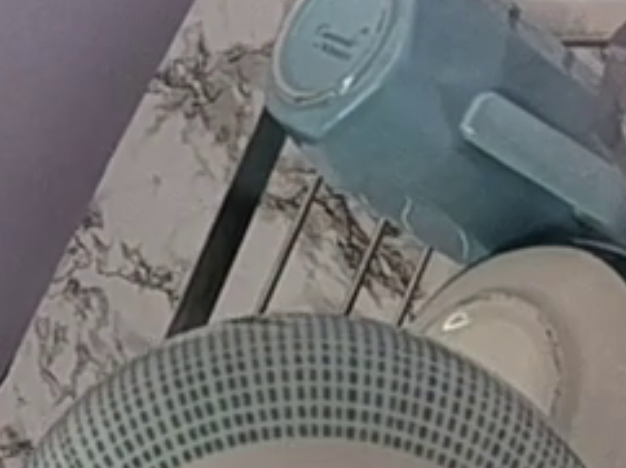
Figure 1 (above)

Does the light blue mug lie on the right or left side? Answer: Right
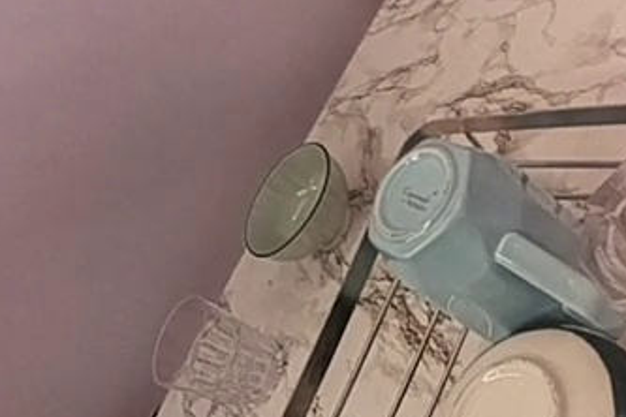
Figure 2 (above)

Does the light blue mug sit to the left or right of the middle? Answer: Right
